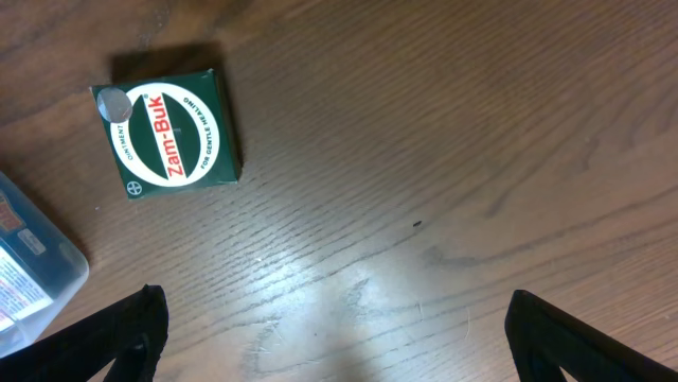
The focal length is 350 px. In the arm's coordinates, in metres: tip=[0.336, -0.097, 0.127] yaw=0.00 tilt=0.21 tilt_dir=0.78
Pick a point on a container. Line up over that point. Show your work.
Container: at (43, 263)
Going straight down, the gripper lands at: (305, 183)
Error right in the picture ≈ -0.157 m
Error up in the picture ≈ -0.040 m
Picture right, in the arm's axes = (cos(yaw), sin(yaw)) = (cos(0.00), sin(0.00)) = (1.000, 0.000)
Picture up, in the arm's axes = (-sin(yaw), cos(yaw)) = (0.000, 1.000)
Move = error right × picture right + error up × picture up = -0.157 × (1.000, 0.000) + (-0.040) × (0.000, 1.000) = (-0.157, -0.040) m
New position = tip + move = (0.336, -0.097) + (-0.157, -0.040) = (0.179, -0.137) m
Distance to move = √((-0.157)² + (-0.040)²) = 0.162 m
Lined up before moving (within 0.02 m)? 0.162 ≥ 0.02, so no
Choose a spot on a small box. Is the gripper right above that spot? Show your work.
Small box: at (173, 143)
Going straight down, the gripper lands at: (305, 183)
Error right in the picture ≈ -0.072 m
Error up in the picture ≈ 0.032 m
Picture right, in the arm's axes = (cos(yaw), sin(yaw)) = (cos(0.00), sin(0.00)) = (1.000, 0.000)
Picture up, in the arm's axes = (-sin(yaw), cos(yaw)) = (0.000, 1.000)
Move = error right × picture right + error up × picture up = -0.072 × (1.000, 0.000) + 0.032 × (0.000, 1.000) = (-0.072, 0.032) m
New position = tip + move = (0.336, -0.097) + (-0.072, 0.032) = (0.264, -0.065) m
Distance to move = √((-0.072)² + 0.032²) = 0.079 m
Lined up (within 0.02 m)? 0.079 ≥ 0.02, so no
